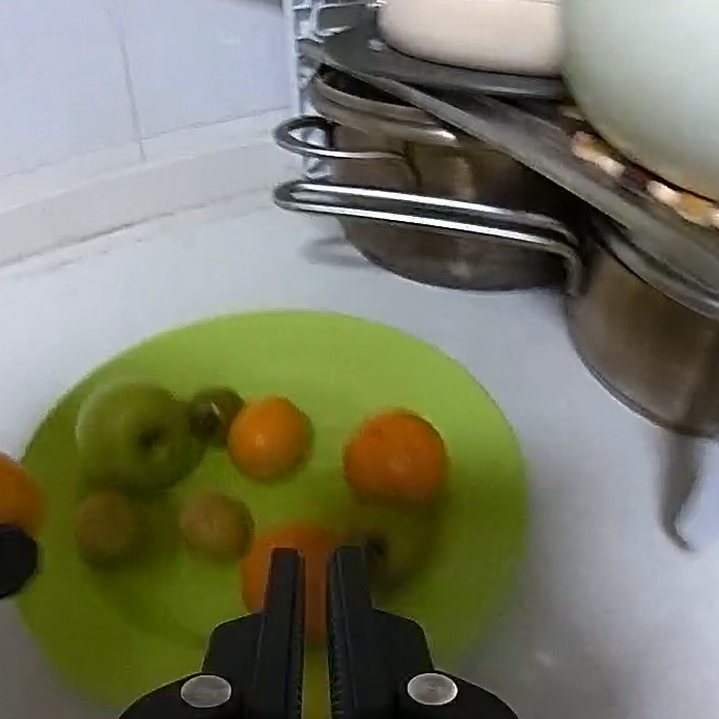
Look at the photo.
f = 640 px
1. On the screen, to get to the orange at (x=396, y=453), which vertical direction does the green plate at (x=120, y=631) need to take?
Up
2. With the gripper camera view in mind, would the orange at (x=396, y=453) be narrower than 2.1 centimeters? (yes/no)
No
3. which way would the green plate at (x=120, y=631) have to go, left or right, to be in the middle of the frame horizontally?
Right
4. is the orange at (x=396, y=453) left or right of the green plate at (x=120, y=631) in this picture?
Right
